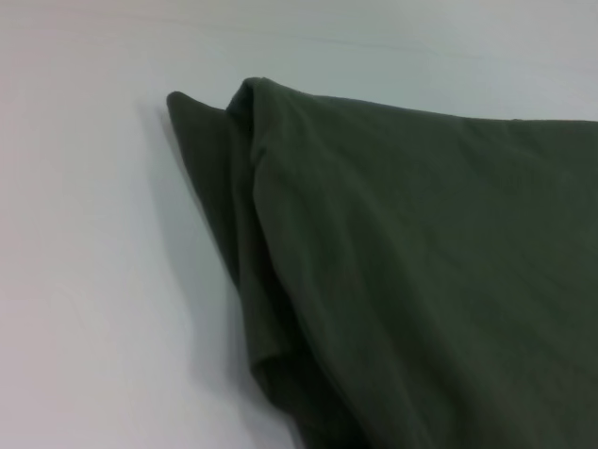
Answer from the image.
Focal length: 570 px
- depth separation pixel x=67, y=246 to pixel x=212, y=49: 13.5 cm
- depth at pixel x=172, y=218: 24.4 cm
- distance camera to pixel x=500, y=437: 20.8 cm
- pixel x=386, y=434 depth value: 19.8 cm
